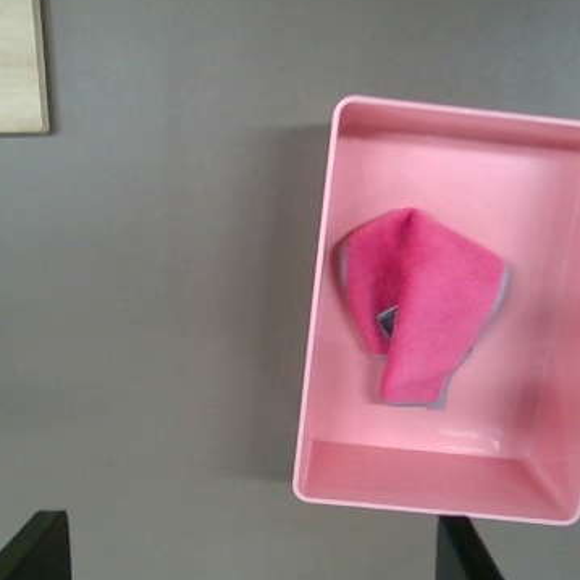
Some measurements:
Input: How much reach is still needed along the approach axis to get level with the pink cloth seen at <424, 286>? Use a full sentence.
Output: Depth-wise, along the approach, the pink cloth seen at <424, 286> lies in front of the fingers by 14.9 in.
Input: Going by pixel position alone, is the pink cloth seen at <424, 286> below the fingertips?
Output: No.
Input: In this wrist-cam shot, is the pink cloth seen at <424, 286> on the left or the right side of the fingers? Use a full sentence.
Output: The pink cloth seen at <424, 286> is positioned to the gripper's right.
